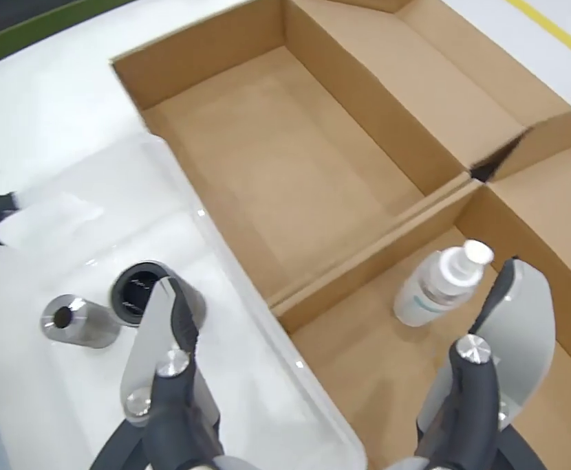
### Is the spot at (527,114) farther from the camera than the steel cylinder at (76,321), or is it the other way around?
The spot at (527,114)

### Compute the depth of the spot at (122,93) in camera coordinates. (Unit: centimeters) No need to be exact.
Approximately 45 centimeters

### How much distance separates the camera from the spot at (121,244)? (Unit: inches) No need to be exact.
Approximately 14 inches

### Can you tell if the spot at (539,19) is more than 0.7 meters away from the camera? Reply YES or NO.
YES

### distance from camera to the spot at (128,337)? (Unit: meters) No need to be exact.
Approximately 0.31 meters

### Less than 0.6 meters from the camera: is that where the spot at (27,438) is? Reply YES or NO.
YES

